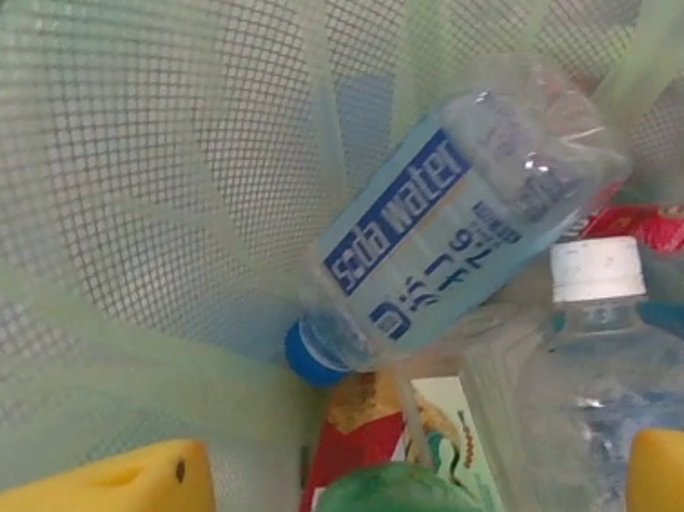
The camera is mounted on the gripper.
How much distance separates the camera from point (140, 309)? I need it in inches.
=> About 7.6 in.
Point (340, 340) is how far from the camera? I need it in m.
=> About 0.275 m.
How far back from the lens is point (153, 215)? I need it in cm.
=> About 18.6 cm.
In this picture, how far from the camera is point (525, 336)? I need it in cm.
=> About 26.5 cm.
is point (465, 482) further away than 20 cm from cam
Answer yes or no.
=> Yes.
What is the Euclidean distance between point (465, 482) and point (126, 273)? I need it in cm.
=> About 15.5 cm.
